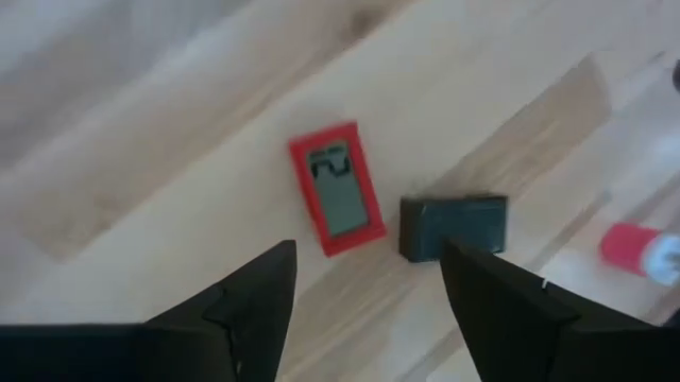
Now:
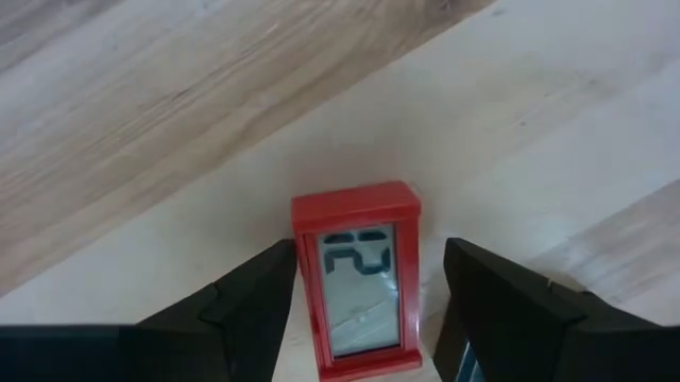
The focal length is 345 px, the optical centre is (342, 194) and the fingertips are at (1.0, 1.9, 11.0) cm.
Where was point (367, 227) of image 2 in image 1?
[332, 144]
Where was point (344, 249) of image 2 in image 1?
[321, 161]
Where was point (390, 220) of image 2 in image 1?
[344, 137]
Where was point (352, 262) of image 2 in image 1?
[328, 169]
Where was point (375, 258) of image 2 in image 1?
[340, 163]
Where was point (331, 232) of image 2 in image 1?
[312, 150]
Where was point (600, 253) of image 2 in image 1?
[487, 165]
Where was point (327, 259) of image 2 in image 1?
[313, 169]
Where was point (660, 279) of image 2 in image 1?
[535, 178]
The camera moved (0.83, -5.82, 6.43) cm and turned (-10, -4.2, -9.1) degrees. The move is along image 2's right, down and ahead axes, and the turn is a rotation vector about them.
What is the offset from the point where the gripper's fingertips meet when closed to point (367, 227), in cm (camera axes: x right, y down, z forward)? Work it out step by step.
In image 1: (332, 144)
Lens distortion: small
With the camera's turn undone = (332, 144) rotated by (10, 4.2, 9.1) degrees = (371, 81)
Disparity in y = 81 - 227 = -146 px
Pixels from centre = 81 - 194 = -113 px
Depth = (focal length * move down - pixels from centre * move ahead) / disparity = (345 * (-5.82) - (-113) * 6.43) / (-146) = (-2007.9 - (-726.59)) / (-146) = -1281.31 / (-146) = 8.8 cm
Right of the camera = (x - centre x) * depth / focal length = (367 - 342) * 8.8 / 345 = 0.6 cm
Down from the camera = (y - centre y) * depth / focal length = (227 - 194) * 8.8 / 345 = 0.8 cm
From the fingertips = (right, down, depth) - fingertips = (0.6, 0.8, 8.8) - (1.0, 1.9, 11.0) = (-0.4, -1.1, -2.2) cm
Is that point where the fingertips would close? maybe
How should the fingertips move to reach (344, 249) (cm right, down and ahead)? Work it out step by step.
In image 1: (321, 161)
Lens distortion: small
With the camera's turn undone = (321, 161) rotated by (10, 4.2, 9.1) degrees = (357, 98)
Disparity in y = 98 - 249 = -151 px
Pixels from centre = 98 - 194 = -96 px
Depth = (focal length * move down - pixels from centre * move ahead) / disparity = (345 * (-5.82) - (-96) * 6.43) / (-151) = (-2007.9 - (-617.28)) / (-151) = -1390.62 / (-151) = 9.2 cm
Right of the camera = (x - centre x) * depth / focal length = (344 - 342) * 9.2 / 345 = 0.1 cm
Down from the camera = (y - centre y) * depth / focal length = (249 - 194) * 9.2 / 345 = 1.5 cm
From the fingertips = (right, down, depth) - fingertips = (0.1, 1.5, 9.2) - (1.0, 1.9, 11.0) = (-0.9, -0.4, -1.8) cm
Is that point where the fingertips would close? yes
